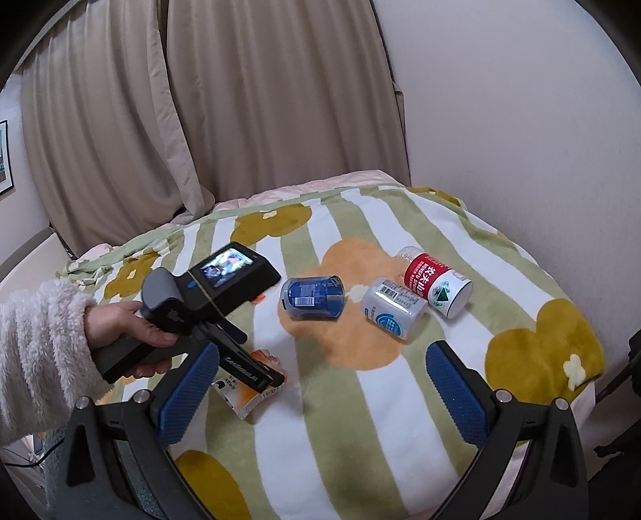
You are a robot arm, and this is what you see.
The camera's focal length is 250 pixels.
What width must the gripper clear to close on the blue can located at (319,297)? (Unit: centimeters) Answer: ~6.2 cm
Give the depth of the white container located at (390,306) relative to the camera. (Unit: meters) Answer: ~0.301 m
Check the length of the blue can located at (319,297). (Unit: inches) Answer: ~3.8 in
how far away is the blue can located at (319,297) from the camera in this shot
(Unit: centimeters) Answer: ~36.2 cm
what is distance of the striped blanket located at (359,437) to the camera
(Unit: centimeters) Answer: ~22.1 cm
